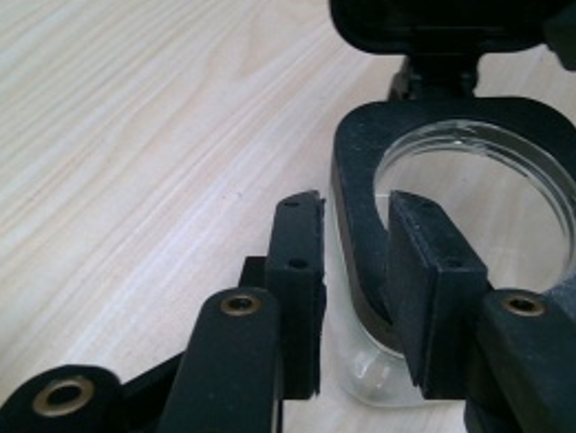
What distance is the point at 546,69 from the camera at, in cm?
Looks like 27.5 cm.
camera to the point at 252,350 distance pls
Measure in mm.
Maybe 64 mm.
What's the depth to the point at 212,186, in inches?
9.0 in or so.
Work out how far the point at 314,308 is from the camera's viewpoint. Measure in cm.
That's 8.0 cm.
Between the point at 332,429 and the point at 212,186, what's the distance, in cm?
Estimated: 11.9 cm.
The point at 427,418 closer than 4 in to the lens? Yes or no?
no
